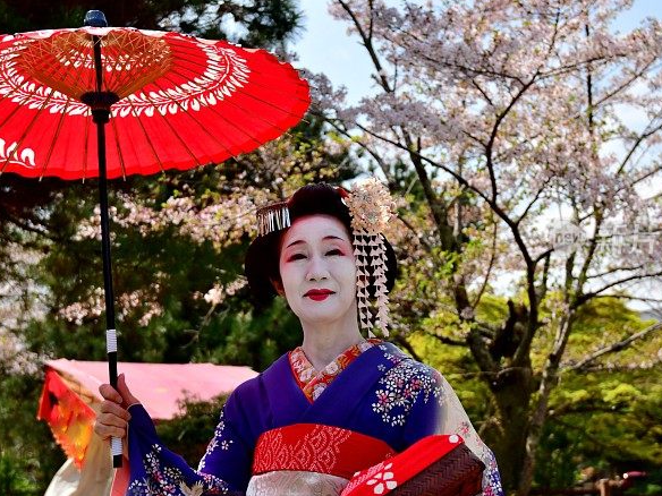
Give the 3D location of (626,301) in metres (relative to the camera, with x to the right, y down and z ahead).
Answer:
(3.41, 0.62, 11.00)

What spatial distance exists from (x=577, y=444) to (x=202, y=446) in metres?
5.61

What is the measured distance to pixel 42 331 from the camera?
11.4m

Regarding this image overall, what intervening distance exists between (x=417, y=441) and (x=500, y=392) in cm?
592

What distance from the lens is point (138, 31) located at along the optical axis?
2300 millimetres

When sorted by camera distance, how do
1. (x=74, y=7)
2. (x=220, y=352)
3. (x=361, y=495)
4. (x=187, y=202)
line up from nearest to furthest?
(x=361, y=495), (x=74, y=7), (x=187, y=202), (x=220, y=352)

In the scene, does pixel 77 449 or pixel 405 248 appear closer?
pixel 77 449

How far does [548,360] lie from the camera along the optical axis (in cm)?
812

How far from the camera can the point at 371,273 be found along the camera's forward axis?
2.63 metres

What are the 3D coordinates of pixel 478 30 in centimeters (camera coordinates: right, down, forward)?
(117, -172, 752)

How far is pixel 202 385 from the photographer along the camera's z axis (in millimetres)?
8090

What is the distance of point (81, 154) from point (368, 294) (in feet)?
3.25

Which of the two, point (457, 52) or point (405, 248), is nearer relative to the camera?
point (457, 52)

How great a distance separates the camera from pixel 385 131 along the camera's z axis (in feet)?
26.1

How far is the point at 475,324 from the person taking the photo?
7.48m

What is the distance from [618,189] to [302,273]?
5290 mm

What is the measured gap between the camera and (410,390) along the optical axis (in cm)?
232

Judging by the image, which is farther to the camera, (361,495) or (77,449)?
(77,449)

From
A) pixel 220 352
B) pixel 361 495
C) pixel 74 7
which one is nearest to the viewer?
pixel 361 495

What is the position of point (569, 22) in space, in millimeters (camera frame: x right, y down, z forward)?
(1804, -1709, 7183)

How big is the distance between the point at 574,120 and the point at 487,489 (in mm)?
5939

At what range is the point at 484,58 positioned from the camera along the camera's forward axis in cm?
693

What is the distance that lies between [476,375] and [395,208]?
614 cm
